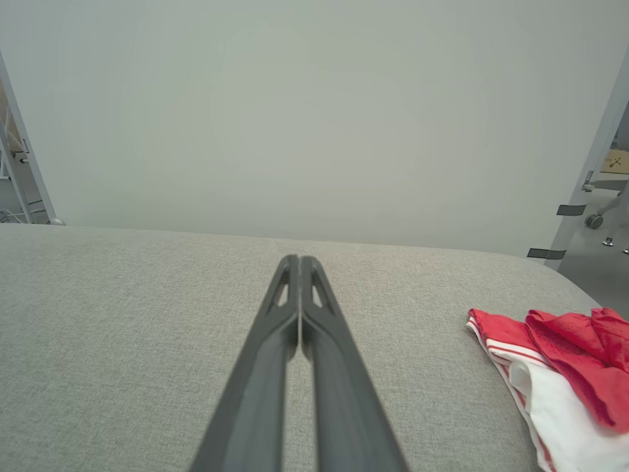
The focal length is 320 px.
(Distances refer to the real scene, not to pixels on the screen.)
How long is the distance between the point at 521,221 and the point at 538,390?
481 mm

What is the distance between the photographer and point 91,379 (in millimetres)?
245

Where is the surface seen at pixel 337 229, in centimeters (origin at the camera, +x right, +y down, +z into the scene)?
(4.9, -1.4, 70.7)

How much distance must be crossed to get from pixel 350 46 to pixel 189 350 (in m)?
0.526

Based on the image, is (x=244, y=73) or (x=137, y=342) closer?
(x=137, y=342)

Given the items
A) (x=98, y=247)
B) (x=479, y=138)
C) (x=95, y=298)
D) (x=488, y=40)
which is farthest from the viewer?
(x=479, y=138)

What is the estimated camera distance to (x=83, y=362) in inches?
10.18

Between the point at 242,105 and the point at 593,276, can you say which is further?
the point at 593,276

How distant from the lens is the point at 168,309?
1.065 feet

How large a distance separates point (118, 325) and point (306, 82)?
0.493m

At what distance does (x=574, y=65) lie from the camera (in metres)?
0.507

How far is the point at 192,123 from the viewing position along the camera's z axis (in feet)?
2.124

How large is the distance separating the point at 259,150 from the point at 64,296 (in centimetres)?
43.5

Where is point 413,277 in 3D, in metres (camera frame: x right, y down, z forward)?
(0.124, 0.053, 0.416)

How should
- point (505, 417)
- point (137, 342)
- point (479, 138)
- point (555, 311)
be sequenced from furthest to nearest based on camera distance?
point (479, 138) → point (555, 311) → point (137, 342) → point (505, 417)

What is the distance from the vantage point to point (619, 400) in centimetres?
23.8

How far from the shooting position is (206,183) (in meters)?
0.707

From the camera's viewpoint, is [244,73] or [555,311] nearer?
[555,311]

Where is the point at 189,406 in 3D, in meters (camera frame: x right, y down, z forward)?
(-0.094, 0.129, 0.235)

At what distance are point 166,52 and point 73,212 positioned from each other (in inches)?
20.59

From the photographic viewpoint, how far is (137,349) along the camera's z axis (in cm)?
27.6

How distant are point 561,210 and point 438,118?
0.290 meters

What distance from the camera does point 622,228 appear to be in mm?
1646
